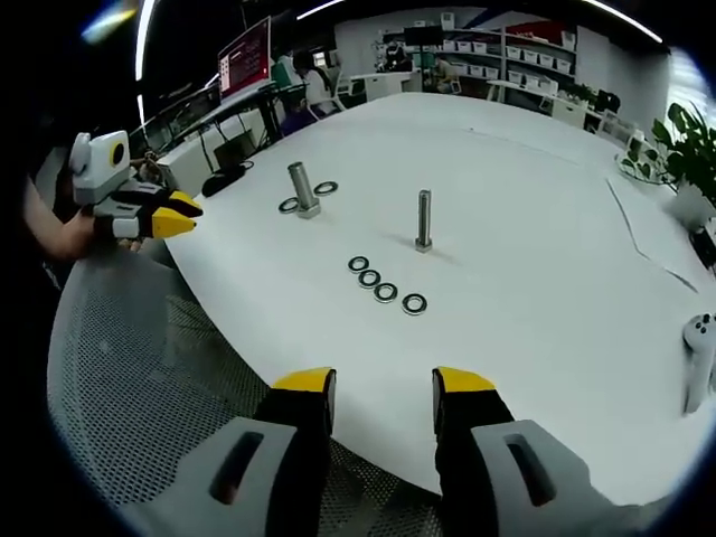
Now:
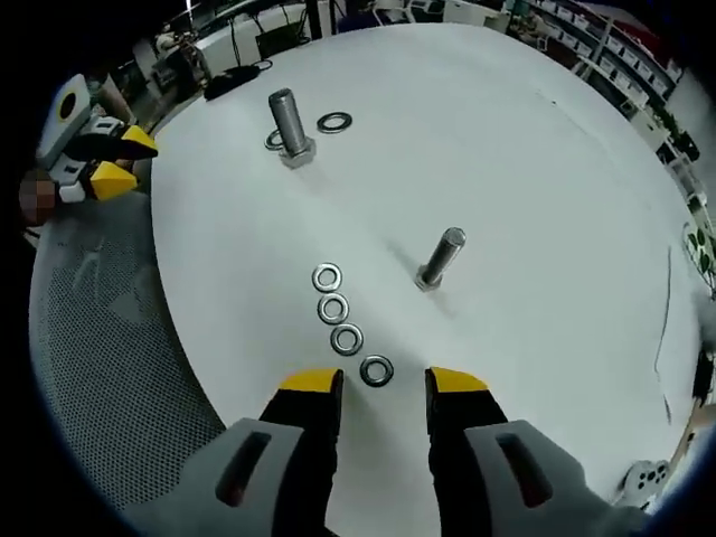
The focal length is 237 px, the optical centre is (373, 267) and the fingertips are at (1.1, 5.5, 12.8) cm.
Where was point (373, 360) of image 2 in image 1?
[410, 294]
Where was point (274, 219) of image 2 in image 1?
[307, 247]
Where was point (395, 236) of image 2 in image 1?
[392, 231]
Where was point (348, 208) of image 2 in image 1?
[356, 227]
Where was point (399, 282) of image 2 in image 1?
[405, 252]
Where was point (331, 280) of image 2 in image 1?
[361, 264]
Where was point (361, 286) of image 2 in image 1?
[382, 261]
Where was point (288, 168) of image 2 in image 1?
[304, 219]
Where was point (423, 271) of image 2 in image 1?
[418, 240]
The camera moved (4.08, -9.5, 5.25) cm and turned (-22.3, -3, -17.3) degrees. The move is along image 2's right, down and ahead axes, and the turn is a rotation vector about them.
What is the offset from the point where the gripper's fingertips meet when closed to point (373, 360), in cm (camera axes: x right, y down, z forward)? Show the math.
In image 1: (410, 294)
Lens distortion: small
With the camera's turn undone = (410, 294) rotated by (22.3, 3, 17.3) degrees = (428, 214)
Shift in y = 214 - 360 = -146 px
Pixels from centre = 214 - 267 = -53 px
Depth = (focal length * move down - pixels from centre * move ahead) / shift = (237 * (-9.5) - (-53) * 5.25) / (-146) = (-2251.5 - (-278.25)) / (-146) = -1973.25 / (-146) = 13.5 cm
Right of the camera ~ 0.0 cm
Down from the camera ~ 5.6 cm
Offset = (right, down, depth) - fingertips = (0.0, 5.6, 13.5) - (1.1, 5.5, 12.8) = (-1.1, 0.1, 0.7) cm
Between the fingers? maybe
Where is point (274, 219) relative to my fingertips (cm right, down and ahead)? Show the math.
In image 1: (307, 247)
Lens distortion: small
With the camera's turn undone = (307, 247) rotated by (22.3, 3, 17.3) degrees = (337, 128)
Shift in y = 128 - 219 = -91 px
Pixels from centre = 128 - 267 = -139 px
Depth = (focal length * move down - pixels from centre * move ahead) / shift = (237 * (-9.5) - (-139) * 5.25) / (-91) = (-2251.5 - (-729.75)) / (-91) = -1521.75 / (-91) = 16.7 cm
Right of the camera ~ -7.6 cm
Down from the camera ~ -3.6 cm
Offset = (right, down, depth) - fingertips = (-7.6, -3.6, 16.7) - (1.1, 5.5, 12.8) = (-8.7, -9.1, 3.9) cm
Between the fingers? no
